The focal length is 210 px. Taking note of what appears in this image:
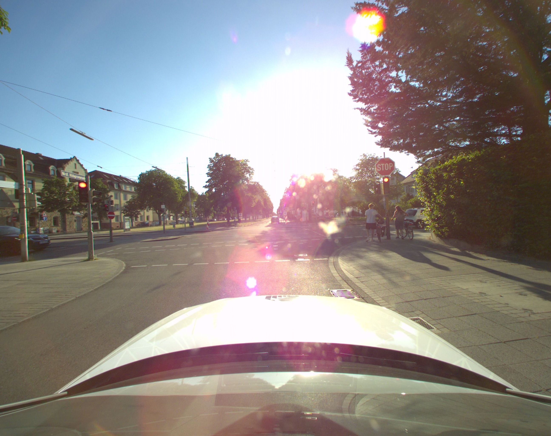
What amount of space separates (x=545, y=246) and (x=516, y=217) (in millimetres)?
778

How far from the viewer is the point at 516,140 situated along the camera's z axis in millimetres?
4846

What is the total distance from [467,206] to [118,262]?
1204 cm

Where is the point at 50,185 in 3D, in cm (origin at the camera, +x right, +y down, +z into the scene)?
(-3469, -461, 3130)

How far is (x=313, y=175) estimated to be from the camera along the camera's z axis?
37925mm

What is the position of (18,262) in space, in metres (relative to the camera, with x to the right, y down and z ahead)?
(-11.22, 1.94, 8.86)

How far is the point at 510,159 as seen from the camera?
493 centimetres

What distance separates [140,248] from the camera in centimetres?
1164

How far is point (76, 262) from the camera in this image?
7.77m

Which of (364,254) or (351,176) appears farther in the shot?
(351,176)

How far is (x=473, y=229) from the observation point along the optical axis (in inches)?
243

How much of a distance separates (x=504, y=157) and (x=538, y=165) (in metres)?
0.69

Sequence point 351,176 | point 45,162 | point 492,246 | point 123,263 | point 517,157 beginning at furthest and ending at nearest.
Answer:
point 45,162
point 351,176
point 123,263
point 492,246
point 517,157

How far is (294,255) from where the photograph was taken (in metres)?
7.86

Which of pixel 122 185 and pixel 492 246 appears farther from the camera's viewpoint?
pixel 122 185

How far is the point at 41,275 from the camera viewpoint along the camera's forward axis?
572 cm

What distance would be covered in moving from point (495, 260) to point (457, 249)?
5.15 feet

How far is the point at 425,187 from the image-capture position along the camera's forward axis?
8.46 m

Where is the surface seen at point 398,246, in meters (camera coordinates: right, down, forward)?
(4.66, 1.14, 8.05)

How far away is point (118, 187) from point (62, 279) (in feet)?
236

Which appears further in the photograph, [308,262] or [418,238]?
[418,238]

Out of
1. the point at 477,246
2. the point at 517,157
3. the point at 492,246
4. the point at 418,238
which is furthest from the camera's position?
the point at 418,238

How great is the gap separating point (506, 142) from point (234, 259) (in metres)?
8.30
